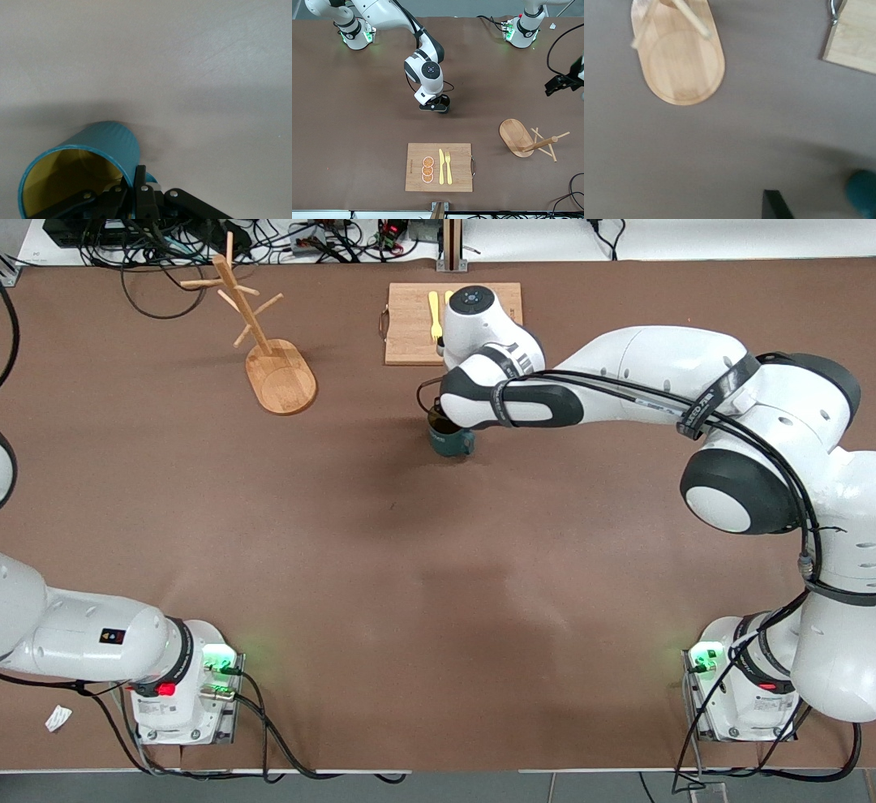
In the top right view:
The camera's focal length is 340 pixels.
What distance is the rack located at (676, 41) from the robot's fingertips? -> 0.425m
